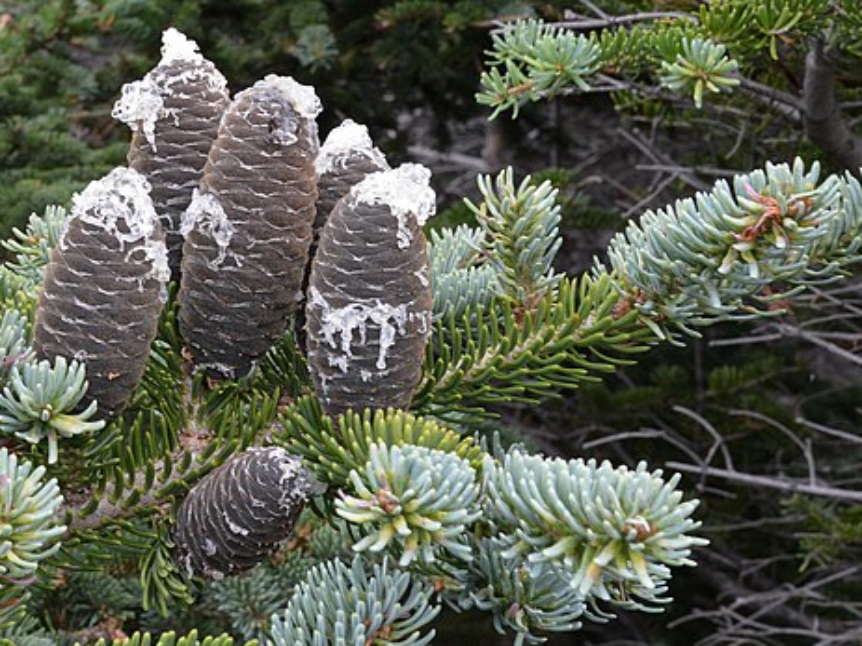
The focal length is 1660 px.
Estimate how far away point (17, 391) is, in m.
0.374
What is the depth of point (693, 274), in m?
0.395
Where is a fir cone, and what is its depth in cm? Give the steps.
Position in the image: (250, 228)
Edges: (216, 376), (283, 79)
Span in the image = sqrt((283 - 216)**2 + (376 - 79)**2) = 304 px
Real span ~ 7.3 cm
Depth = focal length * real span / span in the image = 1660 * 7.3 / 304 = 39.9 cm
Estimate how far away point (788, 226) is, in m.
0.378
